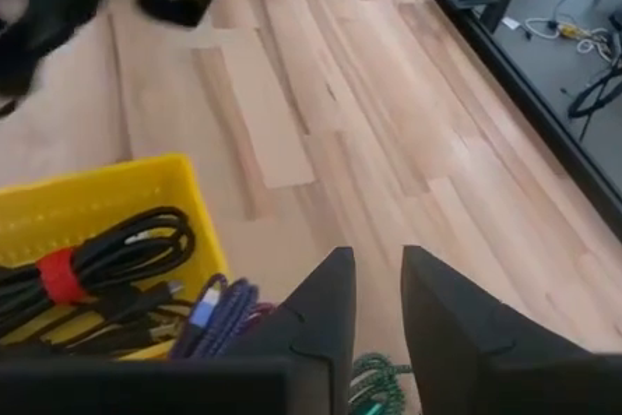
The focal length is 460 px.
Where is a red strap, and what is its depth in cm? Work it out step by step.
Pixel: (71, 281)
Endpoints: (54, 252), (66, 303)
Size in pixels = sqrt((66 - 54)^2 + (303 - 252)^2) = 52 px
True size: about 2.8 cm
Distance = focal length * true size / size in pixels = 460 * 2.8 / 52 = 24.8 cm
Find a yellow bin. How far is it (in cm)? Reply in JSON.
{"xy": [49, 218], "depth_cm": 25.5}
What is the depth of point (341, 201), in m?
0.364
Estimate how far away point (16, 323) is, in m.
0.222
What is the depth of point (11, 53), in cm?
15.9
